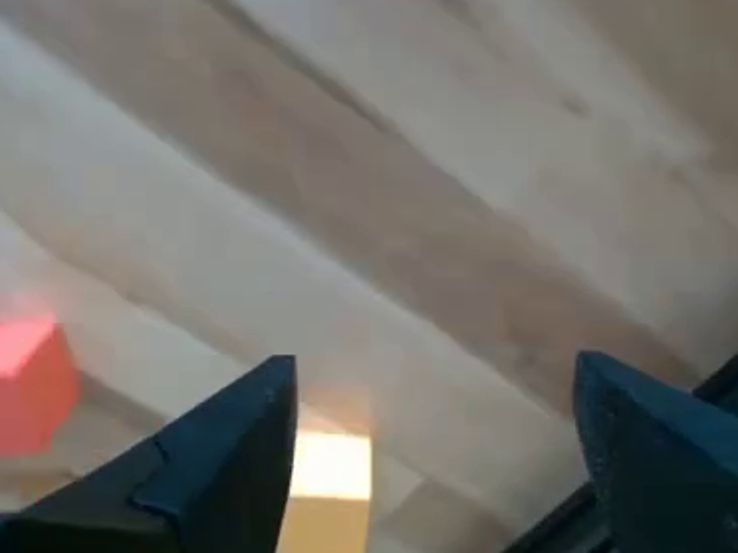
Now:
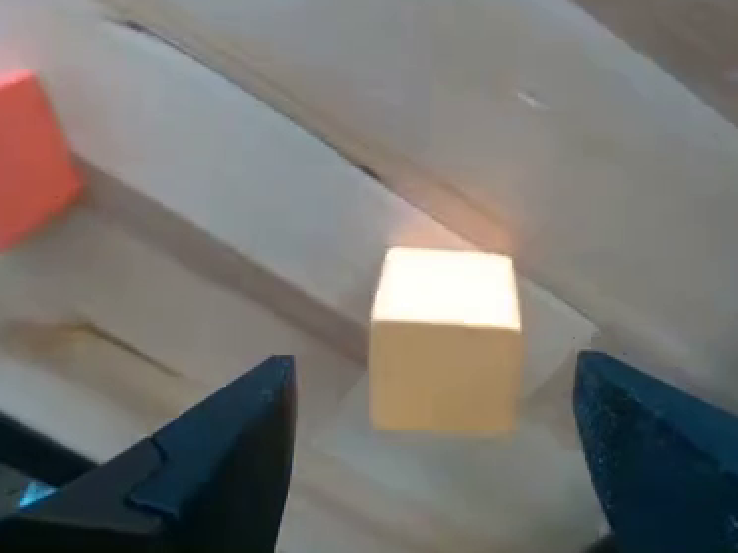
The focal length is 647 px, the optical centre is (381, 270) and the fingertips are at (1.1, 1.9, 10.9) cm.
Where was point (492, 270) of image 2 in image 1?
[358, 448]
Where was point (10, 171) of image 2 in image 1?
[46, 396]
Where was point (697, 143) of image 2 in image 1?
[477, 380]
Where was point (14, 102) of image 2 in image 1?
[48, 347]
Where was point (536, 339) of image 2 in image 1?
[385, 489]
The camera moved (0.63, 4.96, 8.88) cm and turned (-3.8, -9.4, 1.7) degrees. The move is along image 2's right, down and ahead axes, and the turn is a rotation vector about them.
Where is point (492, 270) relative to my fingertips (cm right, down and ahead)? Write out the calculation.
Match in image 1: (358, 448)
Lens distortion: small
With the camera's turn undone = (358, 448) rotated by (3.8, 9.4, -1.7) degrees = (469, 403)
Disparity in y = 403 - 270 = 133 px
Pixels from centre = 403 - 270 = 133 px
Depth = (focal length * move down - pixels from centre * move ahead) / disparity = (647 * 4.96 - 133 * 8.88) / 133 = (3209.12 - 1181.04) / 133 = 2028.08 / 133 = 15.2 cm
Right of the camera = (x - centre x) * depth / focal length = (492 - 381) * 15.2 / 647 = 2.6 cm
Down from the camera = (y - centre y) * depth / focal length = (270 - 270) * 15.2 / 647 = 0.0 cm
Offset = (right, down, depth) - fingertips = (2.6, 0.0, 15.2) - (1.1, 1.9, 10.9) = (1.5, -1.9, 4.3) cm
If I closed now, would that point be between the fingertips? no
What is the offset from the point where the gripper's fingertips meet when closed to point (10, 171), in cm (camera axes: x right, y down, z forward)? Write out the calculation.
Match in image 1: (46, 396)
Lens distortion: small
With the camera's turn undone = (46, 396) rotated by (3.8, 9.4, -1.7) degrees = (177, 353)
Disparity in y = 353 - 171 = 182 px
Pixels from centre = 353 - 270 = 83 px
Depth = (focal length * move down - pixels from centre * move ahead) / disparity = (647 * 4.96 - 83 * 8.88) / 182 = (3209.12 - 737.04) / 182 = 2472.08 / 182 = 13.6 cm
Right of the camera = (x - centre x) * depth / focal length = (10 - 381) * 13.6 / 647 = -7.8 cm
Down from the camera = (y - centre y) * depth / focal length = (171 - 270) * 13.6 / 647 = -2.1 cm
Offset = (right, down, depth) - fingertips = (-7.8, -2.1, 13.6) - (1.1, 1.9, 10.9) = (-8.9, -4.0, 2.7) cm
If I closed now, would that point be between the fingertips? no
